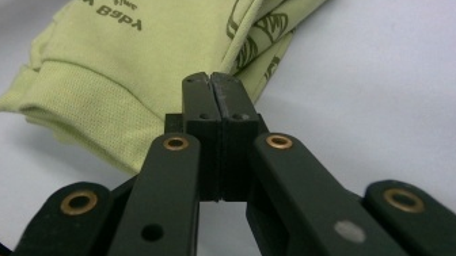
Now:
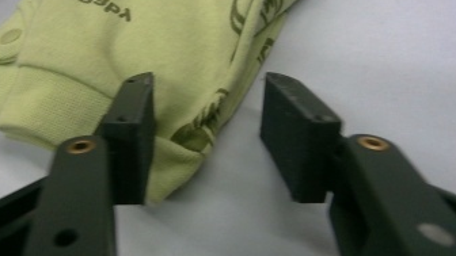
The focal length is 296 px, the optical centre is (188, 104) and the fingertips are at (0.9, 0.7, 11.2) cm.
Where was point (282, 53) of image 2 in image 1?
[287, 71]
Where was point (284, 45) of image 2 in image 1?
[289, 64]
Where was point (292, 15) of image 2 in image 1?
[297, 36]
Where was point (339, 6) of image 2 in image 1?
[341, 29]
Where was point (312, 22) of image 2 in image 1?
[315, 44]
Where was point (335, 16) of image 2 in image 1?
[337, 39]
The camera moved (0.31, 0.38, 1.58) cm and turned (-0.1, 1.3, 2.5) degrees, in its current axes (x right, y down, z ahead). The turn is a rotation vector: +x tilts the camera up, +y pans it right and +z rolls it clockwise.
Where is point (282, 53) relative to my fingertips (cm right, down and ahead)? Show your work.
Match in image 1: (287, 71)
Lens distortion: small
With the camera's turn undone = (287, 71) rotated by (0.1, -1.3, -2.5) degrees = (278, 67)
Disparity in y = 67 - 53 = 14 px
Pixels from centre = 67 - 104 = -37 px
Depth = (focal length × move down - pixels from centre × move ahead) / disparity = (296 × 0.38 - (-37) × 1.58) / 14 = (112.48 - (-58.46)) / 14 = 170.94 / 14 = 12.2 cm
Right of the camera = (x - centre x) × depth / focal length = (282 - 188) × 12.2 / 296 = 3.9 cm
Down from the camera = (y - centre y) × depth / focal length = (53 - 104) × 12.2 / 296 = -2.1 cm
From the fingertips = (right, down, depth) - fingertips = (3.9, -2.1, 12.2) - (0.9, 0.7, 11.2) = (3.0, -2.8, 1.0) cm
Between the fingers? no
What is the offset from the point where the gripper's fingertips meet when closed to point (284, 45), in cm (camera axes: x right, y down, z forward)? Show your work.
Match in image 1: (289, 64)
Lens distortion: small
With the camera's turn undone = (289, 64) rotated by (0.1, -1.3, -2.5) degrees = (280, 60)
Disparity in y = 60 - 45 = 15 px
Pixels from centre = 60 - 104 = -44 px
Depth = (focal length × move down - pixels from centre × move ahead) / disparity = (296 × 0.38 - (-44) × 1.58) / 15 = (112.48 - (-69.52)) / 15 = 182 / 15 = 12.1 cm
Right of the camera = (x - centre x) × depth / focal length = (284 - 188) × 12.1 / 296 = 3.9 cm
Down from the camera = (y - centre y) × depth / focal length = (45 - 104) × 12.1 / 296 = -2.4 cm
From the fingertips = (right, down, depth) - fingertips = (3.9, -2.4, 12.1) - (0.9, 0.7, 11.2) = (3.0, -3.1, 0.9) cm
Between the fingers? no
